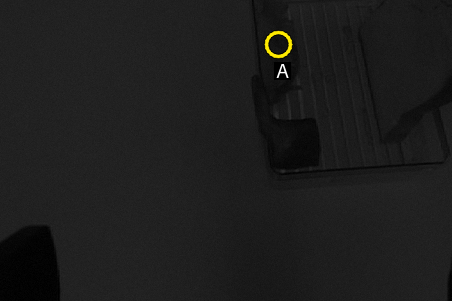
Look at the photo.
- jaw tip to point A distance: 0.29 m
